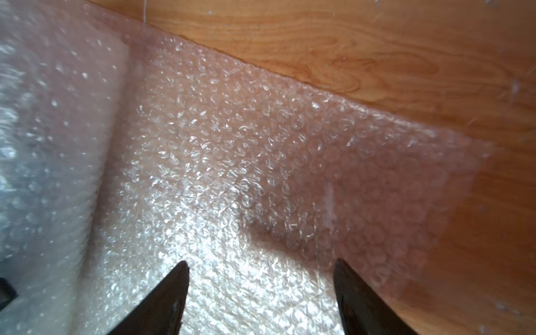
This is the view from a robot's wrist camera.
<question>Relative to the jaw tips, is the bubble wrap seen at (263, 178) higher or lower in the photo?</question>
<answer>Higher.</answer>
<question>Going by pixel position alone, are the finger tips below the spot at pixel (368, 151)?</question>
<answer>Yes.</answer>
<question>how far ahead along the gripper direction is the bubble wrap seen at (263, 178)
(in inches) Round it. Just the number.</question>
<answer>2</answer>
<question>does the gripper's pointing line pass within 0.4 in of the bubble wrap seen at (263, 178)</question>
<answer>No.</answer>
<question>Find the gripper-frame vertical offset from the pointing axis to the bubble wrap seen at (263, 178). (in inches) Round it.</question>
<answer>1 up</answer>
